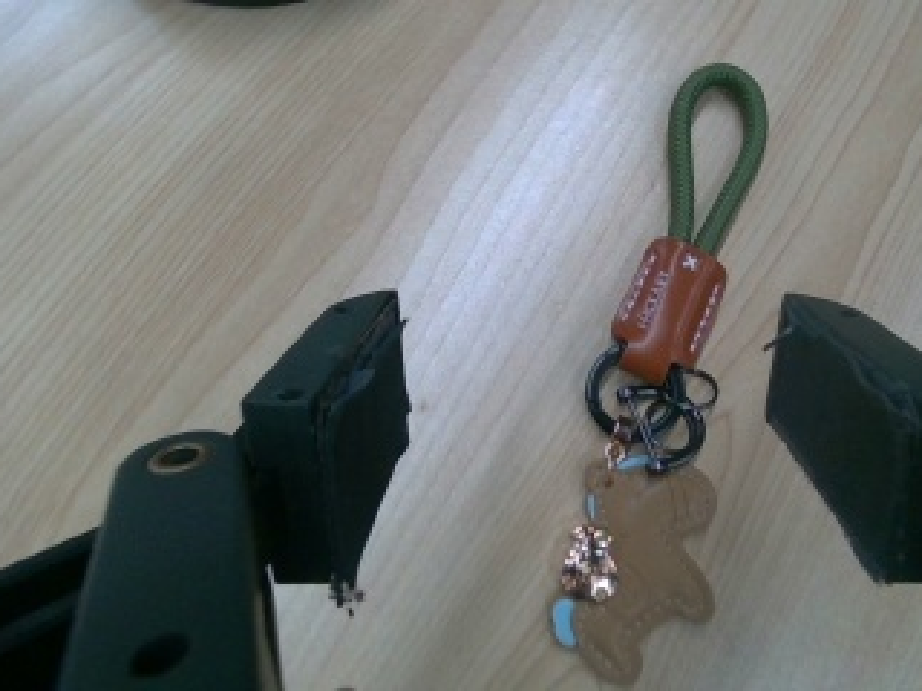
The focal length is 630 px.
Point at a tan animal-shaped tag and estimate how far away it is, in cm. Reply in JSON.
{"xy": [649, 508], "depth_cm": 17.1}
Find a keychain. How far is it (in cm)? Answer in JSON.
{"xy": [632, 583], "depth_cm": 16.6}
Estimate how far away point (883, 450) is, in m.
0.08
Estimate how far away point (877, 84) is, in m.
0.21
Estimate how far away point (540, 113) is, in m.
0.20
